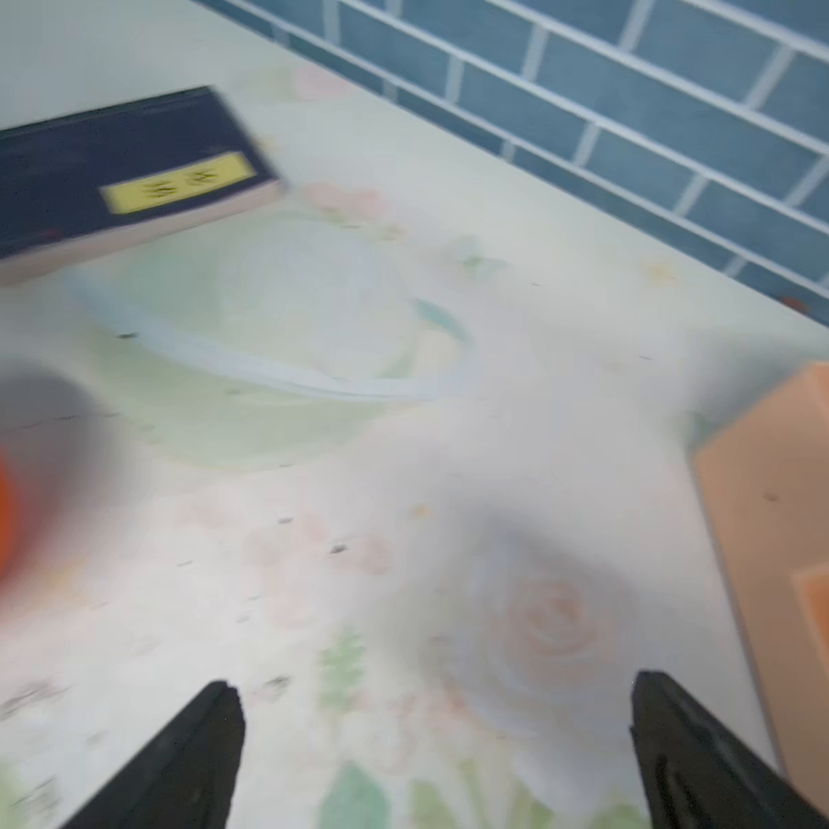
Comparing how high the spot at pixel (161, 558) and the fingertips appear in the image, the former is higher.
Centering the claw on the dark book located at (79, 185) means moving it 24 cm left and 8 cm up.
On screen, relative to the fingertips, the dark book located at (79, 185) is higher.
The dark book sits 32 cm from the camera.
